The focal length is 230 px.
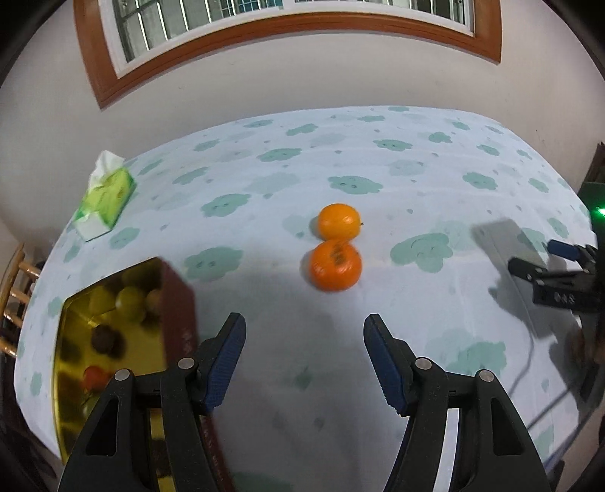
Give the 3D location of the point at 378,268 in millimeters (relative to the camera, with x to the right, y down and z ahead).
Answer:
(66, 10, 199)

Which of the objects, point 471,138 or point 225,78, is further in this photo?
point 225,78

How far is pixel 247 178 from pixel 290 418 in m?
0.293

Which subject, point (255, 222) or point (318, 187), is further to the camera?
point (318, 187)

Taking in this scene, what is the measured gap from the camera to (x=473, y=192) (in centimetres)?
24.8

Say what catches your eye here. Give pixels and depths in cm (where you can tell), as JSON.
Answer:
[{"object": "green tissue pack", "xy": [105, 200]}, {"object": "brown tin box", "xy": [114, 340], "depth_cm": 16.9}, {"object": "wooden chair", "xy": [15, 295]}, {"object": "wood-framed window", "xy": [286, 24]}]

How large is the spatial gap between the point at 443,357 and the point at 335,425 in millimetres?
94

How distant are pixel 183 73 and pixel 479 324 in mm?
908

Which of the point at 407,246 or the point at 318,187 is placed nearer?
the point at 407,246

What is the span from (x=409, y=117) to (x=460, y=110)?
17.85 inches

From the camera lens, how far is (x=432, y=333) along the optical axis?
0.156m

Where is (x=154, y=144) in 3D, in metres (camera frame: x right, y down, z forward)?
(-0.572, -0.429, 0.678)

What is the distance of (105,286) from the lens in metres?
0.168

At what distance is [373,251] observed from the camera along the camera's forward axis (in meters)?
0.210

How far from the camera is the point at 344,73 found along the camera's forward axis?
21.52 inches

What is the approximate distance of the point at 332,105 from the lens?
63.4cm

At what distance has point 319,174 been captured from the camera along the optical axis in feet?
0.968

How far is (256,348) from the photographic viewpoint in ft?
0.550
